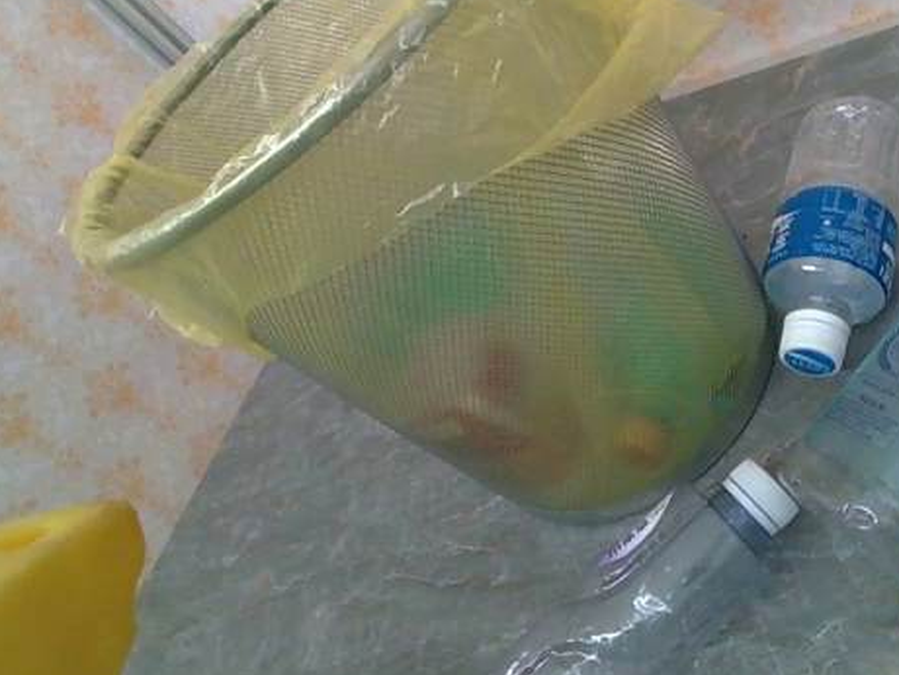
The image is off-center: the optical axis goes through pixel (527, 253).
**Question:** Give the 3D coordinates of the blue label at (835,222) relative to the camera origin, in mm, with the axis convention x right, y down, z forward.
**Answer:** (154, -16, 382)

